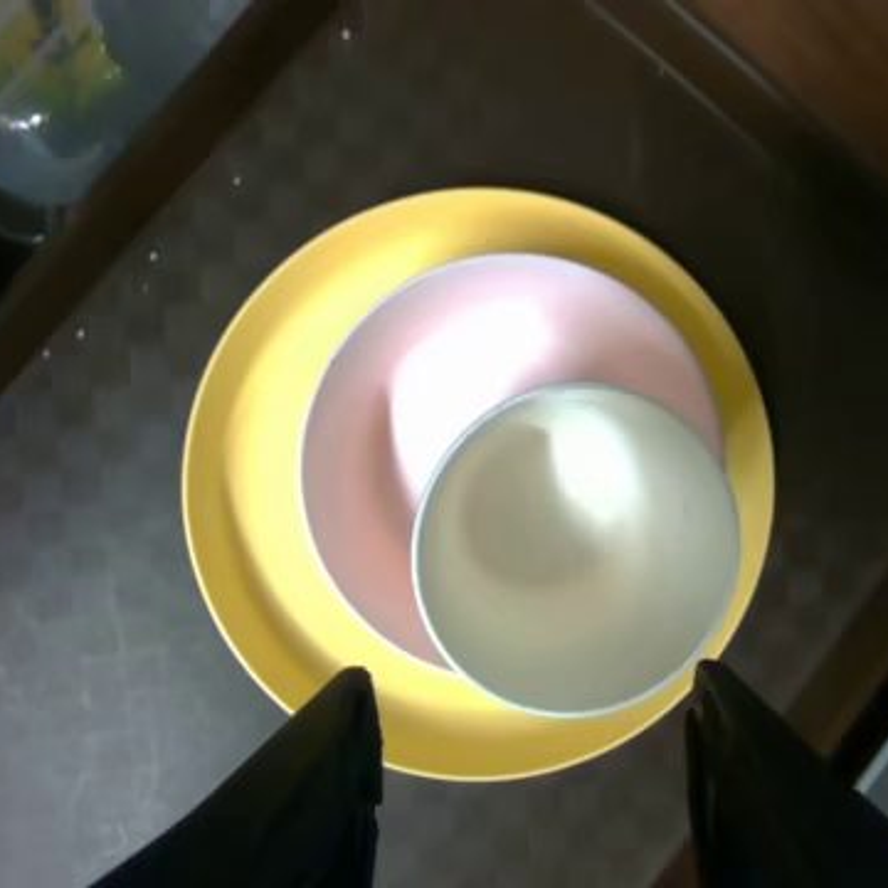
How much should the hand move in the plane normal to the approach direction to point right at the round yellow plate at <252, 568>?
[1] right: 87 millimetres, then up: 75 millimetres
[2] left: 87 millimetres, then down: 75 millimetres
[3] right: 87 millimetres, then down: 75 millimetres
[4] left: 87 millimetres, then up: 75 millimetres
[2] left: 87 millimetres, then down: 75 millimetres

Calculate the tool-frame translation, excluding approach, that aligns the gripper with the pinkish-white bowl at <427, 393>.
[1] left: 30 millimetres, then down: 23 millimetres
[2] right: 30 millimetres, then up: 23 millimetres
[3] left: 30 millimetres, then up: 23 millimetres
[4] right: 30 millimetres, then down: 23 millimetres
[1] left: 30 millimetres, then down: 23 millimetres

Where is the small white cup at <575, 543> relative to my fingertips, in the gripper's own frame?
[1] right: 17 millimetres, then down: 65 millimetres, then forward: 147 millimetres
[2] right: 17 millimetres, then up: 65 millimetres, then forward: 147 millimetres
[1] right: 17 millimetres, then down: 65 millimetres, then forward: 147 millimetres

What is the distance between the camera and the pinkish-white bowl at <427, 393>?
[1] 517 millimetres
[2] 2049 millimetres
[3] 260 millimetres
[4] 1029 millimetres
[3] 260 millimetres

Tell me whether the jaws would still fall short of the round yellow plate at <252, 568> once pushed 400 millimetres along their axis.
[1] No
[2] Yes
[1] No

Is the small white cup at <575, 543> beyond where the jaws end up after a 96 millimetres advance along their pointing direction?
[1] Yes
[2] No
[1] Yes

